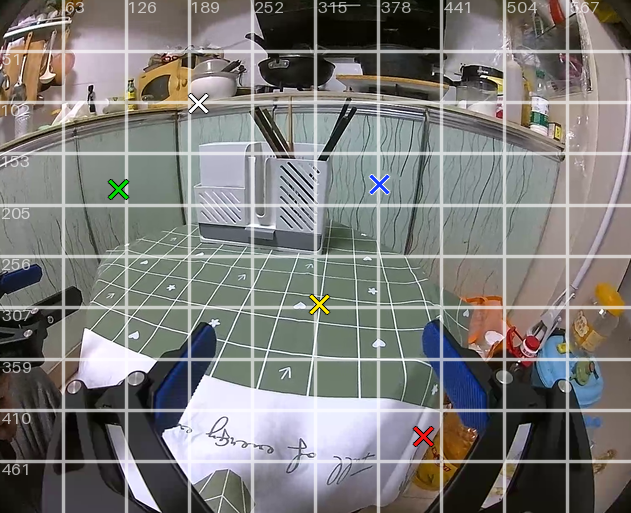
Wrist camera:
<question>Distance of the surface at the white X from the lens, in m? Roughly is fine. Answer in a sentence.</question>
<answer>I'd estimate 0.75 metres.</answer>
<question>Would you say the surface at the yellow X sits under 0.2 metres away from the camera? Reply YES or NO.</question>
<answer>NO.</answer>
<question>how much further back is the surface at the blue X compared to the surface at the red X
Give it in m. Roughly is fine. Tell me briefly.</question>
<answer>0.46 metres, approximately.</answer>
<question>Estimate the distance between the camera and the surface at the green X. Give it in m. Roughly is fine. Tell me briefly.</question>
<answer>Somewhere near 0.66 metres.</answer>
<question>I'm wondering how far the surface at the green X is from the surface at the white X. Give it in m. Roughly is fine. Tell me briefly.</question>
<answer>Somewhere around 0.43 metres.</answer>
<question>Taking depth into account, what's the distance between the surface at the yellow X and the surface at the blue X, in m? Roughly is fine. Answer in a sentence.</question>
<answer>They're about 0.48 metres apart.</answer>
